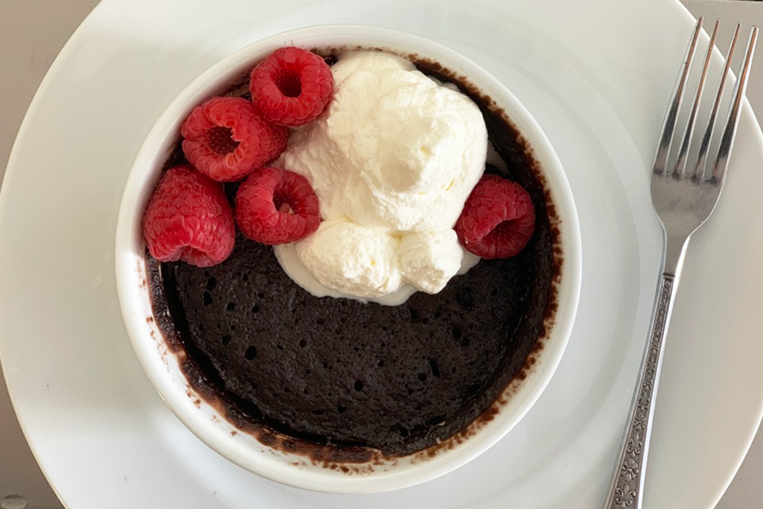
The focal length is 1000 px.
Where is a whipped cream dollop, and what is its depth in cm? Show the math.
Location: (385, 181)
Edges: (365, 298), (405, 60)
Size in the image = sqrt((405 - 365)^2 + (298 - 60)^2) = 241 px
True size: about 4.9 cm
Distance = focal length * true size / size in the image = 1000 * 4.9 / 241 = 20.3 cm
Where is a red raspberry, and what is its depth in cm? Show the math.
Location: (230, 138)
Edges: (180, 133), (285, 142)
Size in the image = sqrt((285 - 180)^2 + (142 - 133)^2) = 105 px
True size: about 2.1 cm
Distance = focal length * true size / size in the image = 1000 * 2.1 / 105 = 20.0 cm
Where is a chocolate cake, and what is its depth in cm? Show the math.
Location: (360, 340)
Edges: (183, 368), (552, 298)
Size in the image = sqrt((552 - 183)^2 + (368 - 298)^2) = 376 px
True size: about 8.5 cm
Distance = focal length * true size / size in the image = 1000 * 8.5 / 376 = 22.6 cm
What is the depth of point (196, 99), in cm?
20.5
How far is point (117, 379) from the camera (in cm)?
22.4
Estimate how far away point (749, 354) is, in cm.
22.2
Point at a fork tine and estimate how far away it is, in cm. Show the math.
Location: (734, 112)
Edges: (716, 182), (755, 27)
Size in the image = sqrt((755 - 716)^2 + (182 - 27)^2) = 160 px
True size: about 3.5 cm
Distance = focal length * true size / size in the image = 1000 * 3.5 / 160 = 21.9 cm
